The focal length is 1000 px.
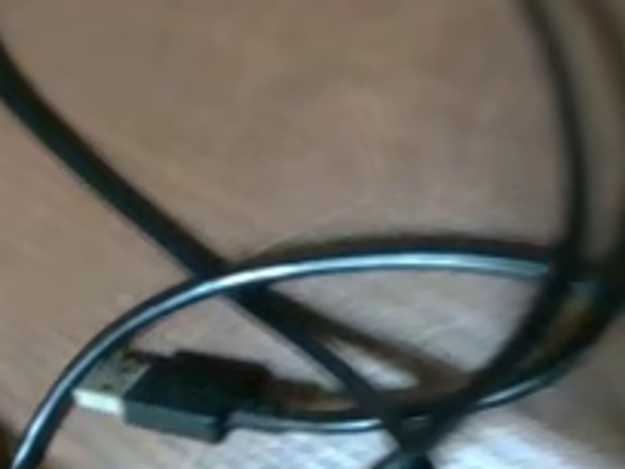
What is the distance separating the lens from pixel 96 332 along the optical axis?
20.7 centimetres

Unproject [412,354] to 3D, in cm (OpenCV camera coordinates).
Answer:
(1.8, 2.2, 17.7)

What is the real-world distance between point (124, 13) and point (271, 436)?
90 millimetres

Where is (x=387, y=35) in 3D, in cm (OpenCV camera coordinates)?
(1.4, -3.5, 18.3)

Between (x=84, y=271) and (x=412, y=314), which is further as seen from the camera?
(x=84, y=271)

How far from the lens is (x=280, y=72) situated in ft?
0.629

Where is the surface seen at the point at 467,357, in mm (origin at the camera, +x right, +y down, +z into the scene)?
(27, 22, 172)

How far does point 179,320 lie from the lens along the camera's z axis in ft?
0.650

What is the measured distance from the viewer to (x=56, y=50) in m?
0.215

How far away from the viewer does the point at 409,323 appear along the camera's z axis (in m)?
0.177

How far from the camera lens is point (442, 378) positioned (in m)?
0.174

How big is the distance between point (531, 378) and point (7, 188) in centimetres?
12.0

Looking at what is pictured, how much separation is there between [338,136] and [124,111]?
0.048 metres

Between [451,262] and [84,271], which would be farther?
[84,271]

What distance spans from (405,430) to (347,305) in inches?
1.01

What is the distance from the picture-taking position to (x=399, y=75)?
0.181 meters

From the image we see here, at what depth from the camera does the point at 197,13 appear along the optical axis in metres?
0.200

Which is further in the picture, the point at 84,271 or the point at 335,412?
the point at 84,271

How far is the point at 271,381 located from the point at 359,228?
34mm

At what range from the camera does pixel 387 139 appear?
0.595 ft

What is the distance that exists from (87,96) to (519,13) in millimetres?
90
